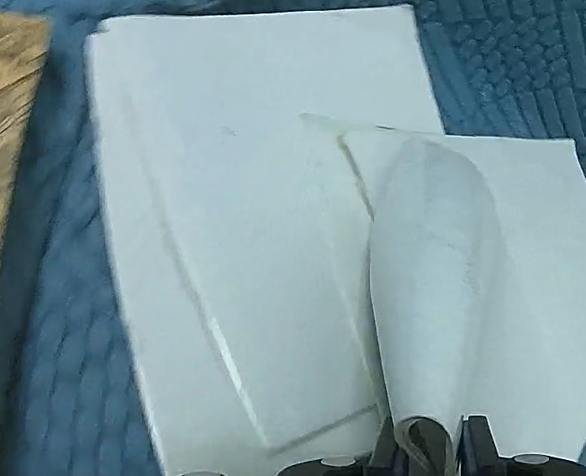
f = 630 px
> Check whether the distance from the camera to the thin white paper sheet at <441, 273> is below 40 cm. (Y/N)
Y.
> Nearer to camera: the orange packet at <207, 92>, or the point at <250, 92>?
I don't see an orange packet.
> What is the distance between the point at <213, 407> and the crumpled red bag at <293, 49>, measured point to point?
I don't see any crumpled red bag in this image.
